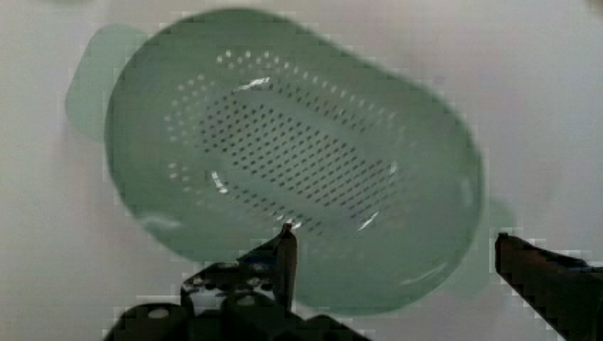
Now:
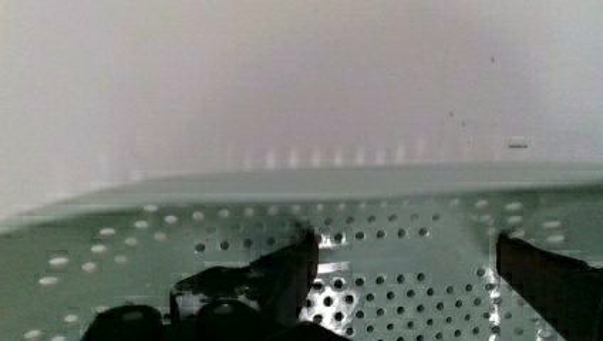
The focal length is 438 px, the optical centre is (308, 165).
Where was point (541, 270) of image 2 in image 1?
on the gripper
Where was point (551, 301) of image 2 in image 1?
on the gripper
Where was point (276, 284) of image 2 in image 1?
on the gripper
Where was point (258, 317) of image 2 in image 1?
on the gripper
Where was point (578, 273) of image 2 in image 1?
on the gripper
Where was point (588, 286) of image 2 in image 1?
on the gripper
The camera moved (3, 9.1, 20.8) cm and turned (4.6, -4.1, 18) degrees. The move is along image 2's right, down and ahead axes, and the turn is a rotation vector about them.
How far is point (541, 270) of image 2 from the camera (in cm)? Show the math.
Same point in image 1: it moves with the camera, so can't triangulate
Estimated depth ≈ 14.0 cm
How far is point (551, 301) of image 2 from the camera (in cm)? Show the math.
Same point in image 1: it moves with the camera, so can't triangulate
Estimated depth ≈ 13.7 cm
